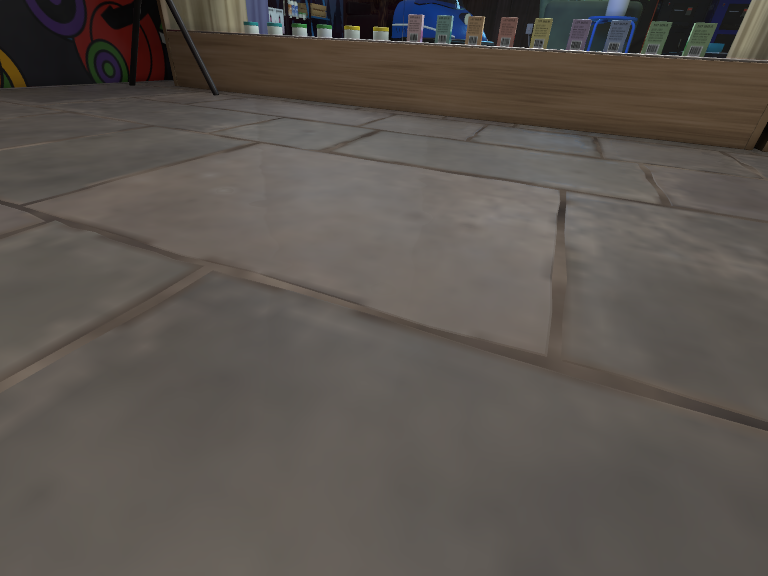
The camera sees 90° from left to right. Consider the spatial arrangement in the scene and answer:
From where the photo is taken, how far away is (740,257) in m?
0.430

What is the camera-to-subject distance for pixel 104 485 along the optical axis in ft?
0.582

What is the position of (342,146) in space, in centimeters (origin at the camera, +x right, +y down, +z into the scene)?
(-8.8, -29.9, 80.7)

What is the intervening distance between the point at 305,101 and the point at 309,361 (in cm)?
139.4

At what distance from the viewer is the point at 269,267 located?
0.357m

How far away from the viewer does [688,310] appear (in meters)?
0.331

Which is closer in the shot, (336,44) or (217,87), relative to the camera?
(336,44)

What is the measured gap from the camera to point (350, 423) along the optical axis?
21.4cm

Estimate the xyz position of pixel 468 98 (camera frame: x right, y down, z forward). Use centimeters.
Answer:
(26.9, -60.3, 121.6)

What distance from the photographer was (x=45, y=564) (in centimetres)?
15.0

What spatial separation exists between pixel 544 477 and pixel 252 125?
1.002 m

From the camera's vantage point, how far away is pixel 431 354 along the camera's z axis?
266 mm

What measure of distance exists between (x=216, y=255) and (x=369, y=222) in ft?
0.582

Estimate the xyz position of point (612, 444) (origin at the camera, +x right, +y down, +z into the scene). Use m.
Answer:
(0.126, 0.086, 0.211)

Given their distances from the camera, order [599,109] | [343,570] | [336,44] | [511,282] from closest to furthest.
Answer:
[343,570]
[511,282]
[599,109]
[336,44]

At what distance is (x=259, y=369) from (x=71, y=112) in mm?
1152

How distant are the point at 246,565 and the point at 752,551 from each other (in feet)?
0.712

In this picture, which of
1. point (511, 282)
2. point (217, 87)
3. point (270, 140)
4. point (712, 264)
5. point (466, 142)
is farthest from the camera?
point (217, 87)

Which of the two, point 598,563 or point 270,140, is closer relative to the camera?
point 598,563

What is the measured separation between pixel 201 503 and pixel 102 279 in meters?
0.243

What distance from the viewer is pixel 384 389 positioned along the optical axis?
236 mm

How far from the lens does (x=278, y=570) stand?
0.152 metres

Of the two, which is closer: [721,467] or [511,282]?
[721,467]
